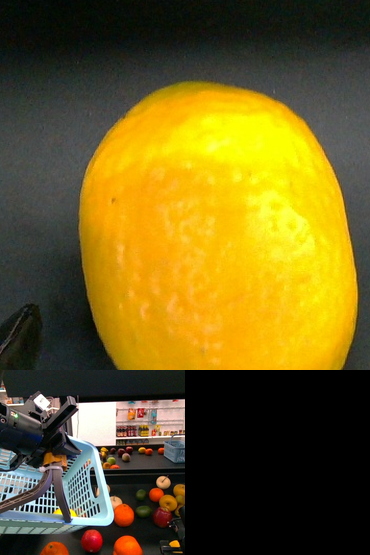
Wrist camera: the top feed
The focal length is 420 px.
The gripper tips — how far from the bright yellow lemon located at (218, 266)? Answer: 1.4 in
